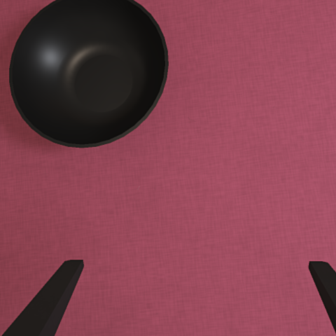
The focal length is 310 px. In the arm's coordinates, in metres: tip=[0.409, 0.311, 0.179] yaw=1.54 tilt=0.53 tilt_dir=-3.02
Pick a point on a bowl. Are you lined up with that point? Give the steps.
Bowl: at (88, 70)
Spot straight below the gripper: (210, 232)
Error right in the picture ≈ -0.122 m
Error up in the picture ≈ 0.156 m
Picture right, in the arm's axes = (cos(yaw), sin(yaw)) = (cos(1.54), sin(1.54)) = (0.031, 1.000)
Picture up, in the arm's axes = (-sin(yaw), cos(yaw)) = (-1.000, 0.031)
Move = error right × picture right + error up × picture up = -0.122 × (0.031, 1.000) + 0.156 × (-1.000, 0.031) = (-0.160, -0.117) m
Target = tip + move = (0.409, 0.311) + (-0.160, -0.117) = (0.249, 0.194) m
Distance to move = √((-0.160)² + (-0.117)²) = 0.198 m
Lined up (within 0.02 m)? 0.198 ≥ 0.02, so no
